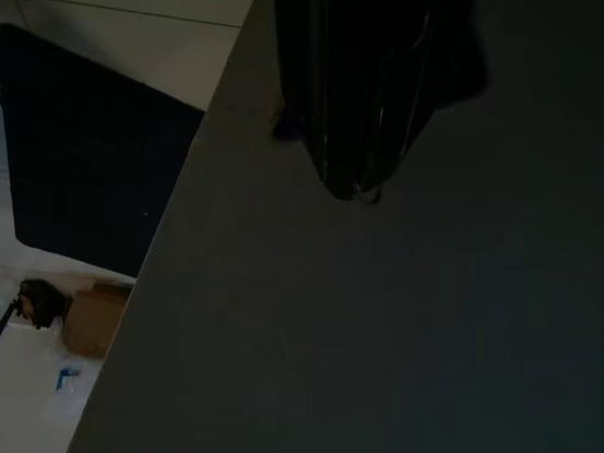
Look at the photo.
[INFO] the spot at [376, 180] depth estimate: 8.8 centimeters
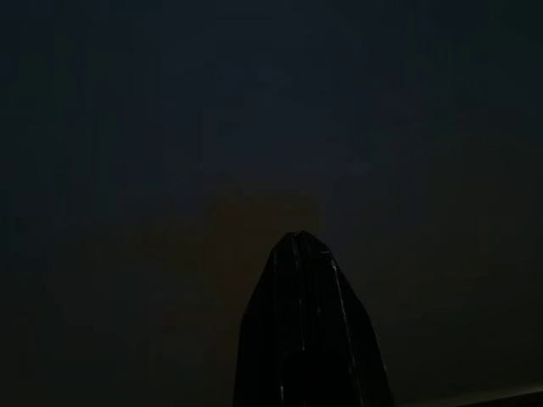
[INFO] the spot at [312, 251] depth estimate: 9.3 centimeters
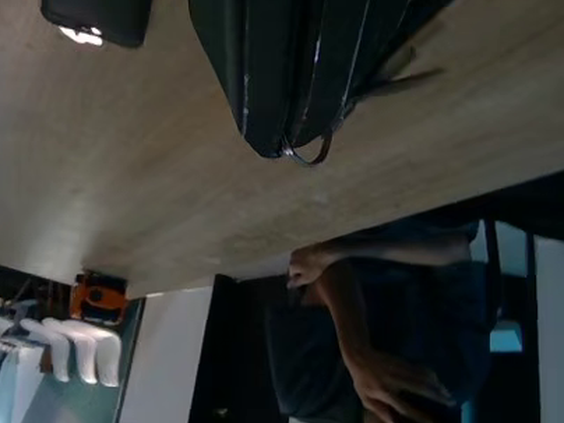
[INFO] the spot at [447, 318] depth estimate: 102.9 centimeters
